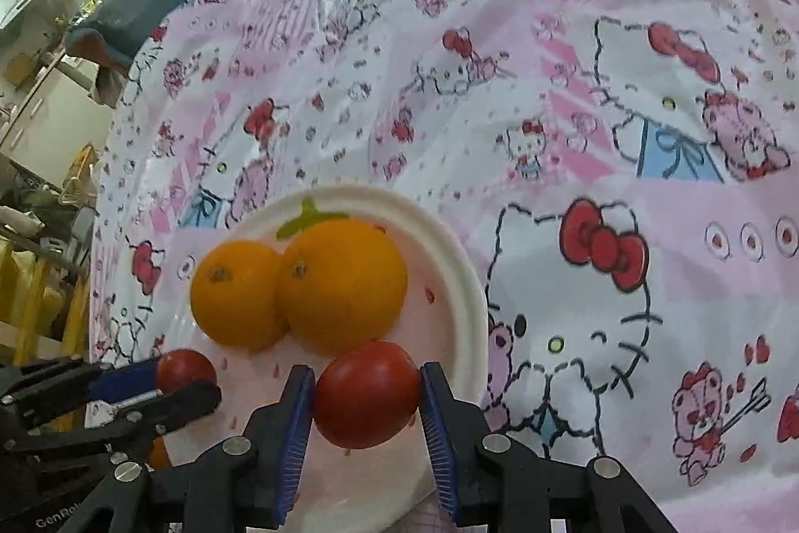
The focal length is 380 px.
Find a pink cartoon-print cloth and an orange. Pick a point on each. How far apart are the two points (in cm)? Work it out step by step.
Pink cartoon-print cloth: pixel (618, 85), depth ~ 15.5 cm
Orange: pixel (234, 283), depth ~ 18.2 cm
Offset across the image ~ 23.7 cm
Depth offset = 18.2 - 15.5 = 2.7 cm
Distance = sqrt(offset across the image**2 + depth offset**2) = sqrt(23.7**2 + 2.7**2) = 23.9 cm
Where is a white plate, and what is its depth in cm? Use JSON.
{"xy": [352, 493], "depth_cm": 15.0}
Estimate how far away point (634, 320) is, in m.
0.119
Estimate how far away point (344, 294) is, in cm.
15.6
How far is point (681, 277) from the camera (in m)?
0.113
